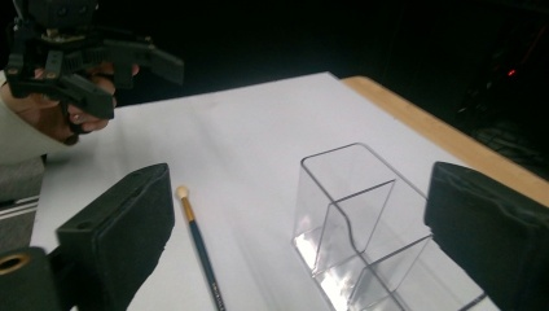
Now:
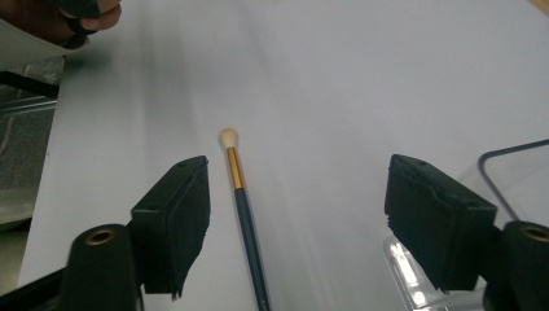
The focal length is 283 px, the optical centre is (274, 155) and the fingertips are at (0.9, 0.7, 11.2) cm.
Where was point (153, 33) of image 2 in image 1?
[126, 136]
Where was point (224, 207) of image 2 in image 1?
[181, 234]
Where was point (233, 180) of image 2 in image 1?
[187, 216]
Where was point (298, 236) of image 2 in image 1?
[235, 246]
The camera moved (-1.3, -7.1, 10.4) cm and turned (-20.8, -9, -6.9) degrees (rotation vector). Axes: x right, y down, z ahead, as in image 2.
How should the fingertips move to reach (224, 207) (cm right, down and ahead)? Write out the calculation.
In image 1: (181, 234)
Lens distortion: small
Without the rotation = (181, 234) rotated by (20.8, 9, 6.9) degrees = (228, 120)
Parallax in y = 120 - 207 = -87 px
Pixels from centre = 120 - 155 = -35 px
Depth = (focal length × move down - pixels from centre × move ahead) / parallax = (283 × (-7.1) - (-35) × 10.4) / (-87) = (-2009.3 - (-364)) / (-87) = -1645.3 / (-87) = 18.9 cm
Right of the camera = (x - centre x) × depth / focal length = (224 - 274) × 18.9 / 283 = -3.3 cm
Down from the camera = (y - centre y) × depth / focal length = (207 - 155) × 18.9 / 283 = 3.5 cm
From the fingertips = (right, down, depth) - fingertips = (-3.3, 3.5, 18.9) - (0.9, 0.7, 11.2) = (-4.2, 2.8, 7.7) cm
Would the fingertips close on that exact spot? no
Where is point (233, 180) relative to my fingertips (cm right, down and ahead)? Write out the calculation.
In image 1: (187, 216)
Lens distortion: small
Without the rotation = (187, 216) rotated by (20.8, 9, 6.9) degrees = (234, 104)
Parallax in y = 104 - 180 = -76 px
Pixels from centre = 104 - 155 = -51 px
Depth = (focal length × move down - pixels from centre × move ahead) / parallax = (283 × (-7.1) - (-51) × 10.4) / (-76) = (-2009.3 - (-530.4)) / (-76) = -1478.9 / (-76) = 19.5 cm
Right of the camera = (x - centre x) × depth / focal length = (233 - 274) × 19.5 / 283 = -2.8 cm
Down from the camera = (y - centre y) × depth / focal length = (180 - 155) × 19.5 / 283 = 1.7 cm
From the fingertips = (right, down, depth) - fingertips = (-2.8, 1.7, 19.5) - (0.9, 0.7, 11.2) = (-3.7, 1.0, 8.3) cm
Would the fingertips close on that exact spot? no
